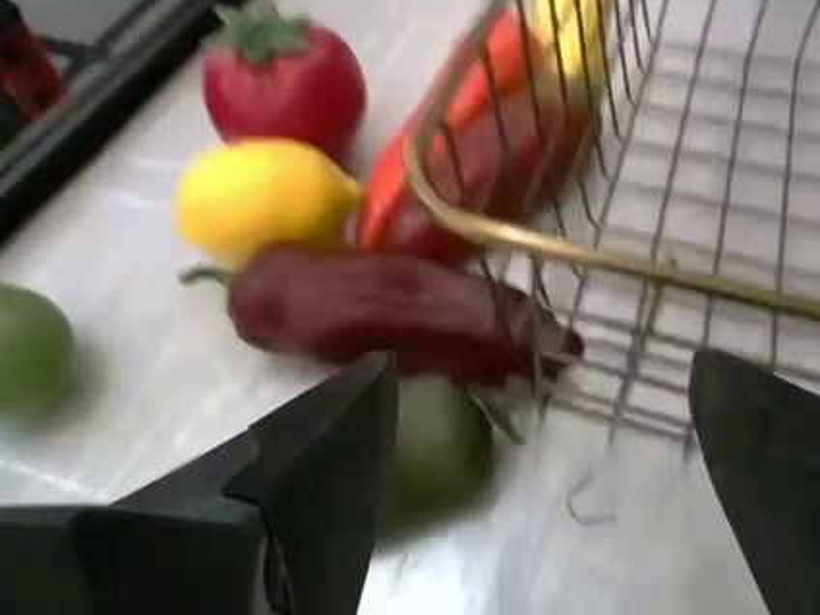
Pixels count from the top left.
how far to the red pepper at (331, 306) from the fingertips
Give it in inches. Reply in plain English.
4.8 in in a straight line.
If I want the fingers aimed exactly at the lemon at (267, 192), how do I shift them without going forward? Give it in inches. Reply in plain English.
About 3.6 in to the left and 0.1 in up.
what's the forward distance to the lemon at (267, 192) from the fingertips along the gripper's pointing direction
Give it in inches. Reply in plain English.
Roughly 5.3 in.
